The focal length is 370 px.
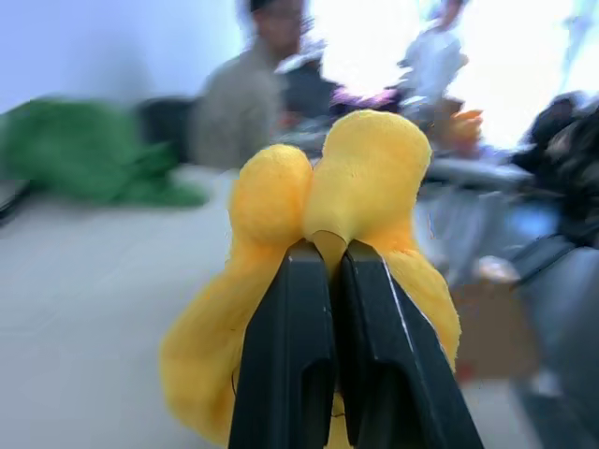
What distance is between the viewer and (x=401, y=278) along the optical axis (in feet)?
0.33

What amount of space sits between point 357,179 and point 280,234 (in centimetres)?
2.7

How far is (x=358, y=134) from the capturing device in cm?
11.2

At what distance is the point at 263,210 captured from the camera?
0.10 m

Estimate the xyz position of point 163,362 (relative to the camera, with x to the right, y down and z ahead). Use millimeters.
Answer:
(-38, 38, 102)

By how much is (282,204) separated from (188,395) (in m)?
0.06

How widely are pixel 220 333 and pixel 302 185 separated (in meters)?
0.05

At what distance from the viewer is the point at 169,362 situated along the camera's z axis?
0.10 metres

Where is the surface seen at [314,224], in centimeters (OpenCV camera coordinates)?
(0.4, -0.1, 9.9)

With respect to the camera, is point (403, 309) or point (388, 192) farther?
point (388, 192)

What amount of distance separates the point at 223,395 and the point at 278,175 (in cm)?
6.0

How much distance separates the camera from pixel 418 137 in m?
0.12

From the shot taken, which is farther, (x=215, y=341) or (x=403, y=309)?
(x=215, y=341)

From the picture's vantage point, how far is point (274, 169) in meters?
0.10

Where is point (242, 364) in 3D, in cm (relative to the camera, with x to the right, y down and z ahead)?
(-0.9, 2.3, 6.2)

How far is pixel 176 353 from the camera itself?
0.10 meters

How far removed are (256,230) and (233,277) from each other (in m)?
0.01

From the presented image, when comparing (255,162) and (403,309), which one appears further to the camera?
(255,162)

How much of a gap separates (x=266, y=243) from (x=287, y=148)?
3.1cm

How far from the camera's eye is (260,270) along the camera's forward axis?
103mm

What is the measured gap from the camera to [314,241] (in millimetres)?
95
